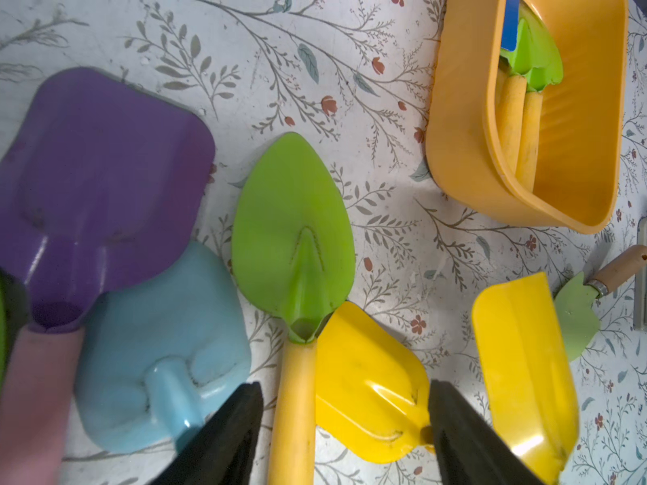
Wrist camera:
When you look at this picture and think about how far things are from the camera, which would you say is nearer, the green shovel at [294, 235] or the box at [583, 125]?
The green shovel.

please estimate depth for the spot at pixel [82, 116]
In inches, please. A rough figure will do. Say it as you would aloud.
Five inches.

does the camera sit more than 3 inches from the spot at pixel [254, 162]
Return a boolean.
True

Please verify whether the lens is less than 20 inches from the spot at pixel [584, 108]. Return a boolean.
True

